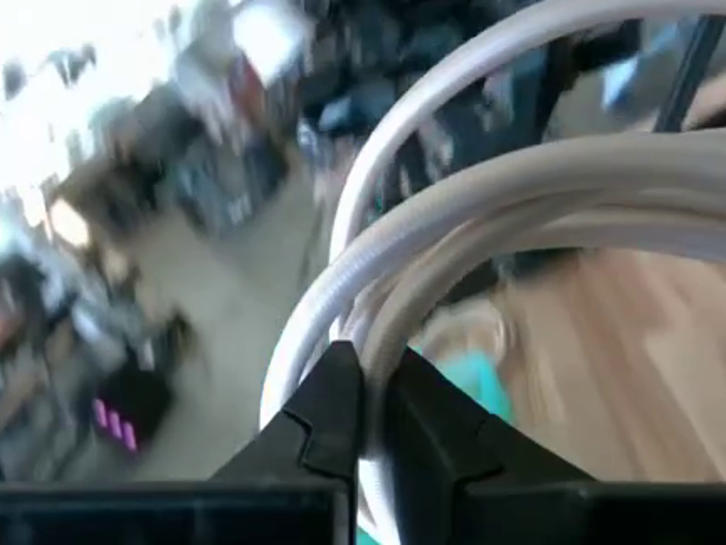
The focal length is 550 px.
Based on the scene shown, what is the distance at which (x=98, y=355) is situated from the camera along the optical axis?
3.96 metres

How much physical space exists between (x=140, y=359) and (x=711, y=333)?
402.0 cm

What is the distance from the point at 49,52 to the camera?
412.5cm

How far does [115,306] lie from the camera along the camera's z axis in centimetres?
418.3

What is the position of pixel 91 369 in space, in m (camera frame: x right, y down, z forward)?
(-2.005, 0.713, 3.883)

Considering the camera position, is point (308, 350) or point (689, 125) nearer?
point (308, 350)

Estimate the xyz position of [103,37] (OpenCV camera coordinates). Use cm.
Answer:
(-215.9, -194.9, 438.5)

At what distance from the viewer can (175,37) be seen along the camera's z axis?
4.71 metres

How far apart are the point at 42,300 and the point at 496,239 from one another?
4540 millimetres

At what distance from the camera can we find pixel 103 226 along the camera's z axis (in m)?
4.45

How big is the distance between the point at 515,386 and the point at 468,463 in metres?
0.58

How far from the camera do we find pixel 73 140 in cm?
436.1

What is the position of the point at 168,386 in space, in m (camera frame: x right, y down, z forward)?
(-1.372, 0.800, 3.751)

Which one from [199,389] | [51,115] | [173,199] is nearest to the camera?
[199,389]

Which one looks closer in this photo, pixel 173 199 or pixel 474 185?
pixel 474 185

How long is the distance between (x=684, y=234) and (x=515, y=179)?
3.0 centimetres

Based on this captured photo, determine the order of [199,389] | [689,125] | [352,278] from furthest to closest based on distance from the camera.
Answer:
[199,389] → [689,125] → [352,278]

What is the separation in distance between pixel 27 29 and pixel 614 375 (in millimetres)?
4832

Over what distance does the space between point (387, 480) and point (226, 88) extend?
527.1cm

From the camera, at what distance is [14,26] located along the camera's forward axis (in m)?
3.90

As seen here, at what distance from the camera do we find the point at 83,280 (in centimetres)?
413.7

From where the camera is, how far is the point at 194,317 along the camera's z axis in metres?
4.49

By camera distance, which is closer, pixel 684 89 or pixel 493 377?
pixel 493 377
